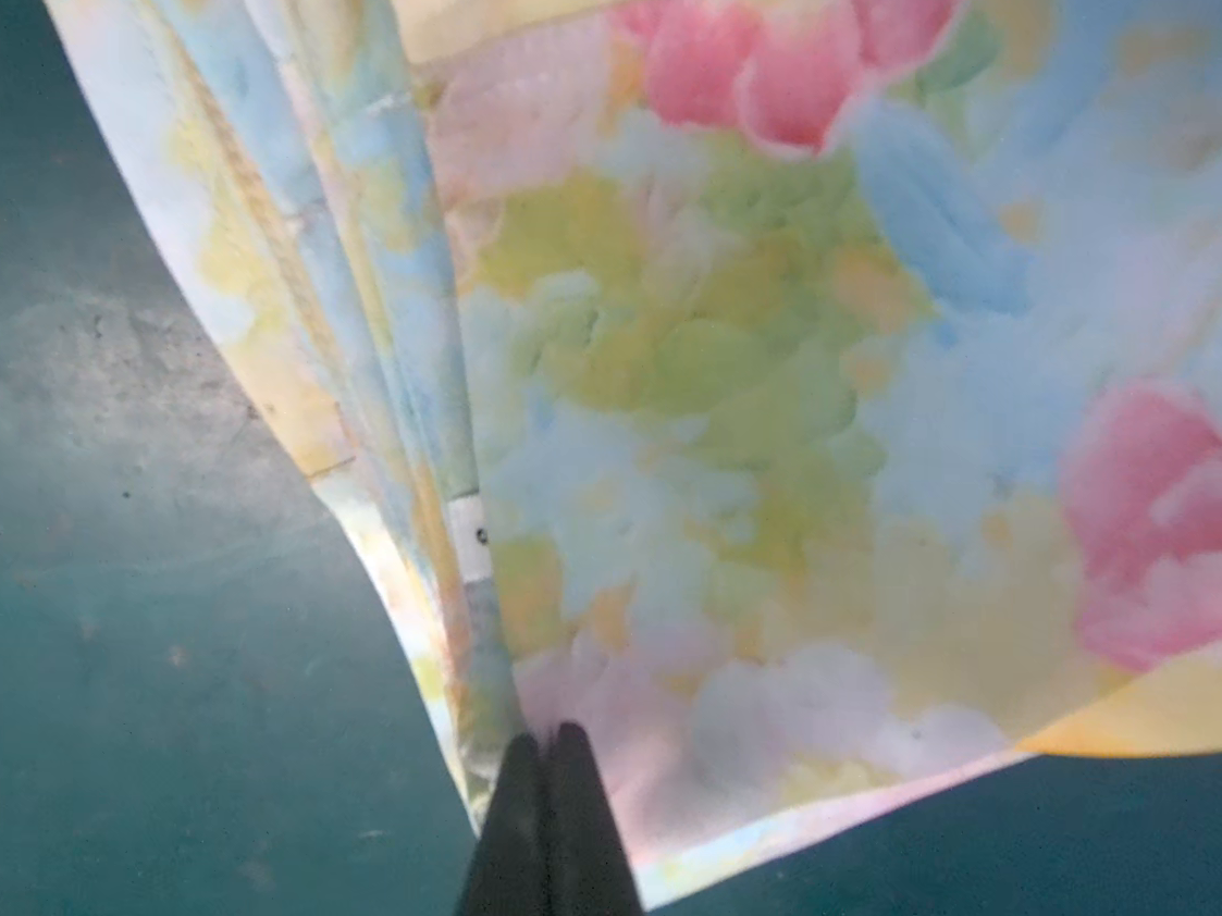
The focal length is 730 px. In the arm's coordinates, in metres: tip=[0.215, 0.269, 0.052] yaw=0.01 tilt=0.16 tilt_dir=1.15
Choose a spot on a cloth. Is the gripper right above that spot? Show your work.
Cloth: pixel (899, 333)
Where the gripper would land: (550, 714)
Offset right in the image ≈ 0.052 m
Offset up in the image ≈ 0.050 m
Image right, in the arm's axes = (cos(yaw), sin(yaw)) = (cos(0.01), sin(0.01)) = (1.000, 0.010)
Image up, in the arm's axes = (-sin(yaw), cos(yaw)) = (-0.010, 1.000)
Move = offset right × image right + offset up × image up = 0.052 × (1.000, 0.010) + 0.050 × (-0.010, 1.000) = (0.051, 0.051) m
Goal = tip + move = (0.215, 0.269) + (0.051, 0.051) = (0.266, 0.320) m
Length of the move = √(0.051² + 0.051²) = 0.072 m
Lined up (within 0.02 m)? 0.072 ≥ 0.02, so no
